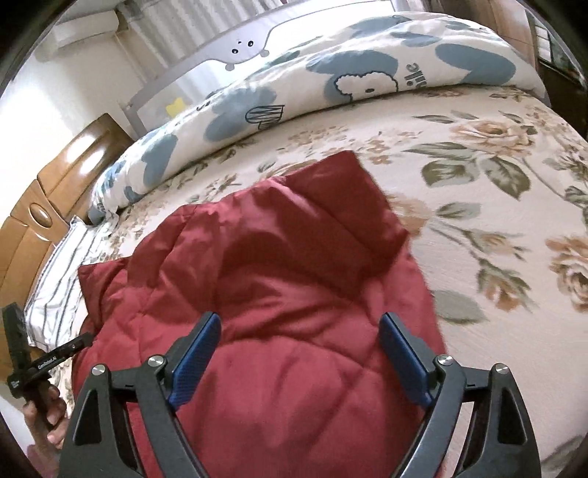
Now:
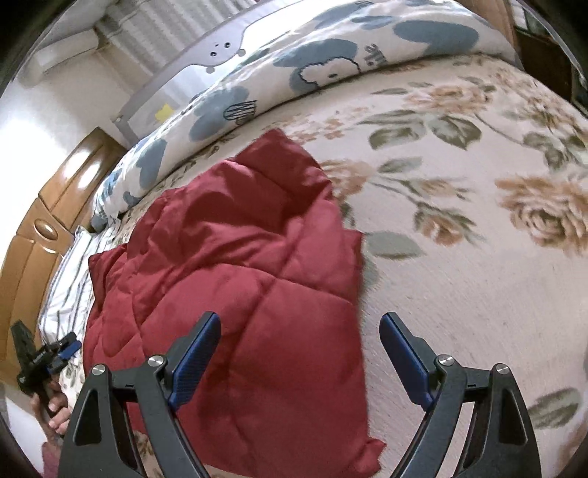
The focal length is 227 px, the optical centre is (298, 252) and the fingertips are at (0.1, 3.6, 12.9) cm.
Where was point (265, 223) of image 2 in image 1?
[334, 285]
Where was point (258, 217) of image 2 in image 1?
[326, 276]
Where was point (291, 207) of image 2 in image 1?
[369, 268]
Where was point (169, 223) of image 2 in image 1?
[195, 262]
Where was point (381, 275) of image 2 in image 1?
[446, 341]
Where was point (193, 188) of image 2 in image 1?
[230, 219]
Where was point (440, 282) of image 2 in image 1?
[500, 352]
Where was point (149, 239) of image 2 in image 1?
[162, 273]
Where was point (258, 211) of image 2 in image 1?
[325, 268]
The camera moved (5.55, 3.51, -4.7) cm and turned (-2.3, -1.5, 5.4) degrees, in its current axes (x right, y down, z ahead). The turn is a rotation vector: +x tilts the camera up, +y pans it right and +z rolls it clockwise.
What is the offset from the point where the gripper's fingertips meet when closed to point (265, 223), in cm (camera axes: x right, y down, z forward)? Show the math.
Same point in image 1: (334, 285)
Lens distortion: small
With the camera's turn undone = (334, 285) rotated by (2.3, 1.5, -5.4) degrees = (342, 272)
Shift in x = 342 - 265 = 77 px
Pixels from centre = 342 - 298 = 44 px
Depth = (focal length × move right - pixels from centre × move ahead) / shift = (227 × 5.55 - 44 × (-4.7)) / 77 = (1259.85 - (-206.8)) / 77 = 1466.65 / 77 = 19.0 cm
Right of the camera = (x - centre x) × depth / focal length = (265 - 298) × 19.0 / 227 = -2.8 cm
Down from the camera = (y - centre y) × depth / focal length = (223 - 252) × 19.0 / 227 = -2.4 cm
From the fingertips = (right, down, depth) - fingertips = (-2.8, -2.4, 19.0) - (0.1, 3.6, 12.9) = (-2.9, -6.0, 6.1) cm
Between the fingers? no
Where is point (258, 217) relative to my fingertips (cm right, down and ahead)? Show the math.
Same point in image 1: (326, 276)
Lens distortion: small
With the camera's turn undone = (326, 276) rotated by (2.3, 1.5, -5.4) degrees = (334, 264)
Shift in x = 334 - 258 = 76 px
Pixels from centre = 334 - 298 = 36 px
Depth = (focal length × move right - pixels from centre × move ahead) / shift = (227 × 5.55 - 36 × (-4.7)) / 76 = (1259.85 - (-169.2)) / 76 = 1429.05 / 76 = 18.8 cm
Right of the camera = (x - centre x) × depth / focal length = (258 - 298) × 18.8 / 227 = -3.3 cm
Down from the camera = (y - centre y) × depth / focal length = (217 - 252) × 18.8 / 227 = -2.9 cm
From the fingertips = (right, down, depth) - fingertips = (-3.3, -2.9, 18.8) - (0.1, 3.6, 12.9) = (-3.4, -6.5, 5.9) cm
Between the fingers? no
